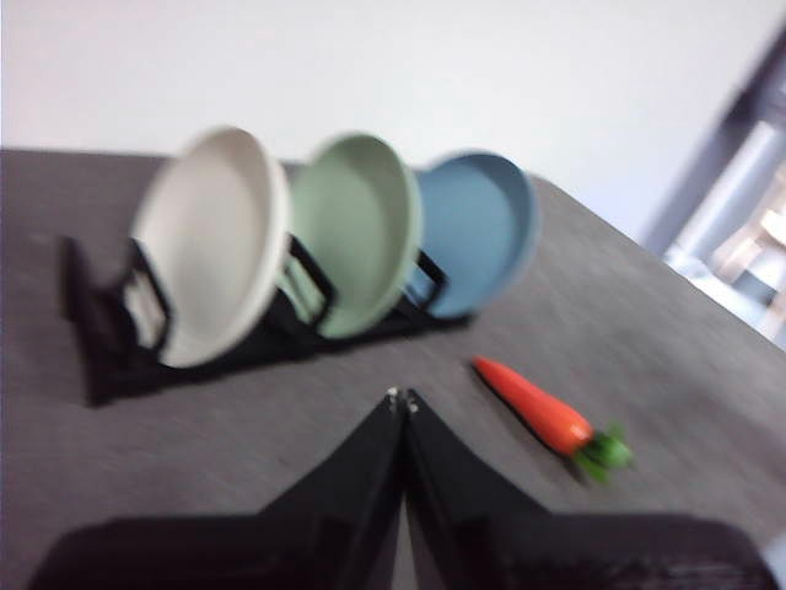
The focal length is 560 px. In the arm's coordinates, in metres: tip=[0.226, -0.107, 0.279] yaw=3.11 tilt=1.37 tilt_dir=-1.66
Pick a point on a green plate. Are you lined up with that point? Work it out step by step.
Green plate: pixel (356, 199)
Going straight down, the gripper lands: below the picture
Offset right in the picture ≈ -0.008 m
Offset up in the picture ≈ 0.420 m
Picture right, in the arm's axes = (cos(yaw), sin(yaw)) = (cos(3.11), sin(3.11)) = (-1.000, 0.032)
Picture up, in the arm's axes = (-sin(yaw), cos(yaw)) = (-0.032, -1.000)
Move = offset right × picture right + offset up × picture up = -0.008 × (-1.000, 0.032) + 0.420 × (-0.032, -1.000) = (-0.005, -0.420) m
Target = tip + move = (0.226, -0.107) + (-0.005, -0.420) = (0.221, -0.527) m
Distance to move = √((-0.005)² + (-0.420)²) = 0.420 m
Lined up (within 0.02 m)? 0.420 ≥ 0.02, so no
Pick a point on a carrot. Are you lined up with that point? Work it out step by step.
Carrot: pixel (598, 451)
Going straight down, the gripper lands: below the picture
Offset right in the picture ≈ 0.253 m
Offset up in the picture ≈ 0.251 m
Picture right, in the arm's axes = (cos(yaw), sin(yaw)) = (cos(3.11), sin(3.11)) = (-1.000, 0.032)
Picture up, in the arm's axes = (-sin(yaw), cos(yaw)) = (-0.032, -1.000)
Move = offset right × picture right + offset up × picture up = 0.253 × (-1.000, 0.032) + 0.251 × (-0.032, -1.000) = (-0.261, -0.243) m
Target = tip + move = (0.226, -0.107) + (-0.261, -0.243) = (-0.035, -0.350) m
Distance to move = √((-0.261)² + (-0.243)²) = 0.357 m
Lined up (within 0.02 m)? 0.357 ≥ 0.02, so no
